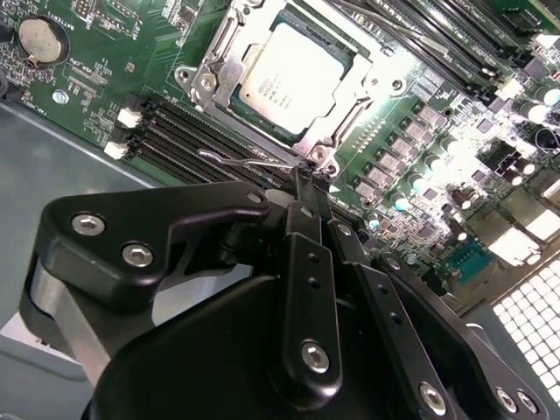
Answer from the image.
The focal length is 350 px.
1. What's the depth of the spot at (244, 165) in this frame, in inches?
7.8 in
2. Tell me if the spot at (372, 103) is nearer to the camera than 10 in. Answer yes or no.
yes
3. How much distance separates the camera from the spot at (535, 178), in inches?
7.6 in
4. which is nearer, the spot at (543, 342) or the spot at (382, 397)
the spot at (382, 397)
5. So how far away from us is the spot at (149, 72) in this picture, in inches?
7.0 in
